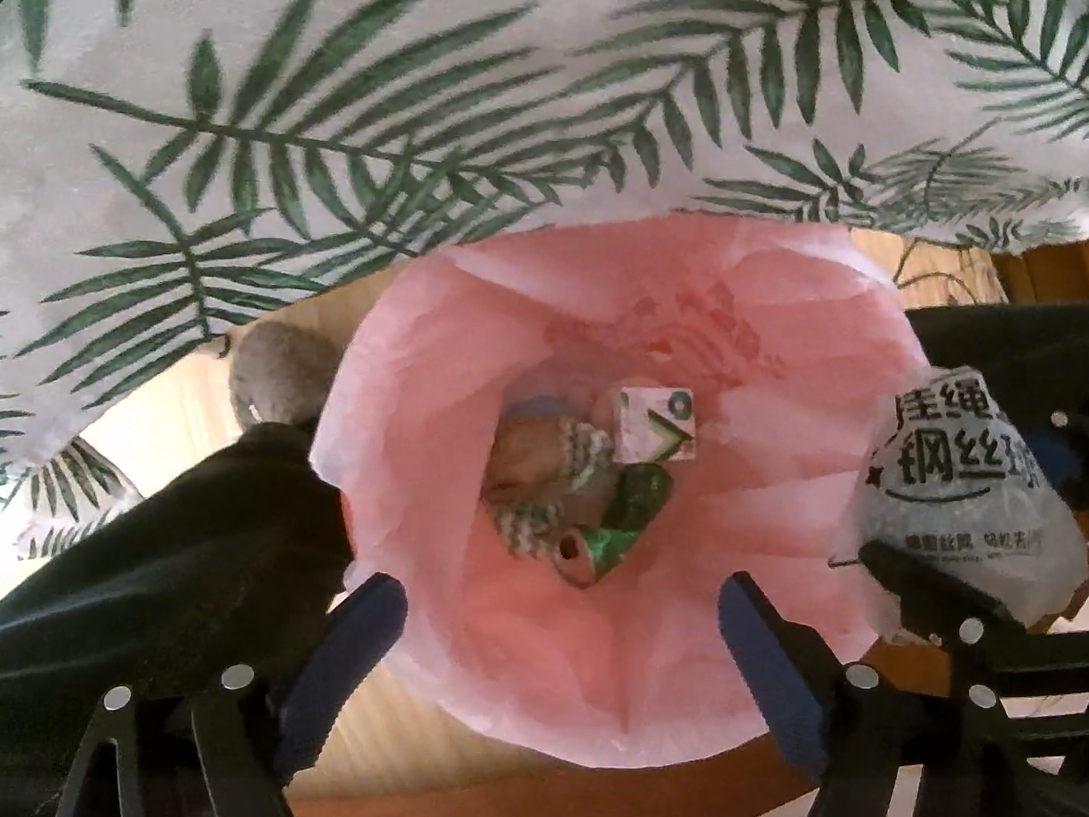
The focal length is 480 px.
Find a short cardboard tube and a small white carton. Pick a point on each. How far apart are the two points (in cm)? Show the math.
Short cardboard tube: at (573, 557), depth ≈ 37.6 cm
Small white carton: at (656, 434), depth ≈ 40.4 cm
Gap in the image plane ≈ 12.4 cm
Depth gap = 40.4 − 37.6 = 2.8 cm
Total distance = √(gap in the image plane² + depth gap²) = √(12.4² + 2.8²) = 12.7 cm
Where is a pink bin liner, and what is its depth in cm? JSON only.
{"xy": [707, 650], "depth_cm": 26.7}
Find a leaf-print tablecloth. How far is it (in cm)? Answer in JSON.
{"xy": [477, 107], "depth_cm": 7.2}
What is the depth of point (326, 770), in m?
0.499
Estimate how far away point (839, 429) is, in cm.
26.7
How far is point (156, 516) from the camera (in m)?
0.182
